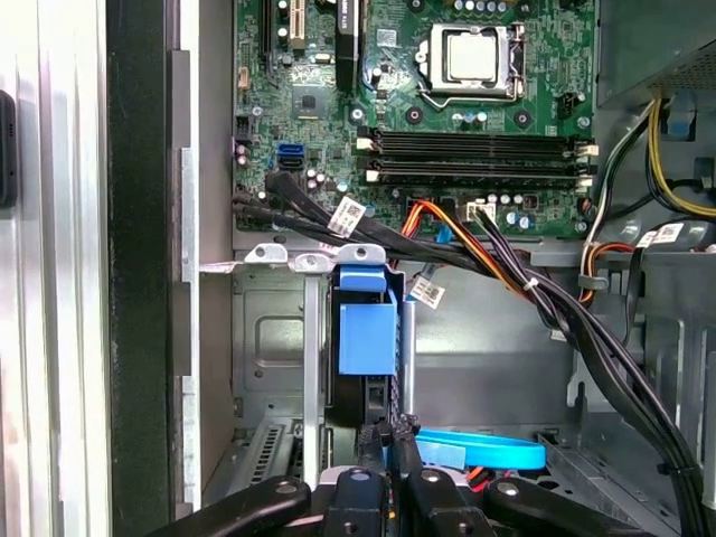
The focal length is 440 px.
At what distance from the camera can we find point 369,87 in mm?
296

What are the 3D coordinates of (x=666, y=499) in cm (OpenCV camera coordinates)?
(16.7, 12.2, 23.7)

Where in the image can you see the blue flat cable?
[480,446]

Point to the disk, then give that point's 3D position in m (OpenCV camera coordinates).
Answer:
(366, 335), at (0.003, 0.022, 0.162)

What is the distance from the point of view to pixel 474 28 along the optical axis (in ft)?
0.972

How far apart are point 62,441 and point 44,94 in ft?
0.809

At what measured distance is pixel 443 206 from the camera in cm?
29.1

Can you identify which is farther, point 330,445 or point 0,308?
point 0,308

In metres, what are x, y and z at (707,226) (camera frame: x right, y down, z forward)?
(0.199, -0.027, 0.249)

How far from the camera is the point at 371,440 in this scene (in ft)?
0.523

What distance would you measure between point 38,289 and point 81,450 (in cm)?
12.0

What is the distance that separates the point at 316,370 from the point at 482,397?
20.5 centimetres

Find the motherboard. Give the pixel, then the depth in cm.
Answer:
(471,101), 30.1 cm

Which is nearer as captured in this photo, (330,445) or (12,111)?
(330,445)

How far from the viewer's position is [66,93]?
12.00 inches

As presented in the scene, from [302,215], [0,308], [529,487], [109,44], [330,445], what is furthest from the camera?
[0,308]

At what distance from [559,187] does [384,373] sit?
21.5 centimetres

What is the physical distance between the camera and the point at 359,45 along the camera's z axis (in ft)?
0.823

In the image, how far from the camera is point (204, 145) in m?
0.222

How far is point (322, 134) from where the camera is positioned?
29.7 centimetres
